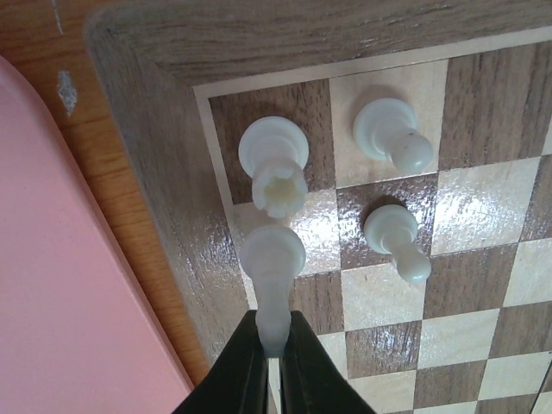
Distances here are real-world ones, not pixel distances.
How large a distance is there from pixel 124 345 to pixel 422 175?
145 millimetres

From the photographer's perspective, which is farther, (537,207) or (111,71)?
(537,207)

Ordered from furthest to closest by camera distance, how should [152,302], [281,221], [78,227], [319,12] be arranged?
[152,302]
[78,227]
[281,221]
[319,12]

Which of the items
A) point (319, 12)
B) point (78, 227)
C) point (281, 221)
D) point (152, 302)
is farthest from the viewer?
point (152, 302)

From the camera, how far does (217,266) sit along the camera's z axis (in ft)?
0.358

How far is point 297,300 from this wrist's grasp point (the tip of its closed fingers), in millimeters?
24

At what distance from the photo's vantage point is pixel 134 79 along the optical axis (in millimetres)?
80

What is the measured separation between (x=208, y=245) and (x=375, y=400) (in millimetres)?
111

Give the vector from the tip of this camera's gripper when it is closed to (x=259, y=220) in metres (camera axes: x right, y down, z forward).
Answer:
(-0.005, -0.031, 0.006)

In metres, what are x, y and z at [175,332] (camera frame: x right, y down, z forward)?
(-0.045, 0.058, 0.157)

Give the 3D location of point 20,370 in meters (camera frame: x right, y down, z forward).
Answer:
(-0.120, 0.077, 0.159)

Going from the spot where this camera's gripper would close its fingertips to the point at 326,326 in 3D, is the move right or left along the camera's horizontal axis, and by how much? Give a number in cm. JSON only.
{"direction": "right", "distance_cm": 1.9}

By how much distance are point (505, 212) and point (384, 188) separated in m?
0.041

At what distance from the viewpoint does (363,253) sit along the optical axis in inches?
4.30

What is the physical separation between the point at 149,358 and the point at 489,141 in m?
0.163

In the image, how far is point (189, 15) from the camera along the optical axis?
0.243 ft

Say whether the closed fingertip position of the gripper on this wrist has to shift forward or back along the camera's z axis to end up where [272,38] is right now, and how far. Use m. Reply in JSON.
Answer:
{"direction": "back", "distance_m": 0.018}

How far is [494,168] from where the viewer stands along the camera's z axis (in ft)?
0.316

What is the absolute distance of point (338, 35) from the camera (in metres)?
0.078

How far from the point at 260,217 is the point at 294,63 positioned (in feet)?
0.143

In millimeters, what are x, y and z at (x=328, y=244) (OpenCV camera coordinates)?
(18, 11, 107)

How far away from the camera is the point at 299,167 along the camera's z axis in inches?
2.64

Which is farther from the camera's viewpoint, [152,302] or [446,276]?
[152,302]

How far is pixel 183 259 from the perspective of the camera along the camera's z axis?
107mm

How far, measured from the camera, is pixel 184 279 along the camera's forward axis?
0.111 m

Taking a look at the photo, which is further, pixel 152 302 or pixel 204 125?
pixel 152 302

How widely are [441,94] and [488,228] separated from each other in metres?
0.049
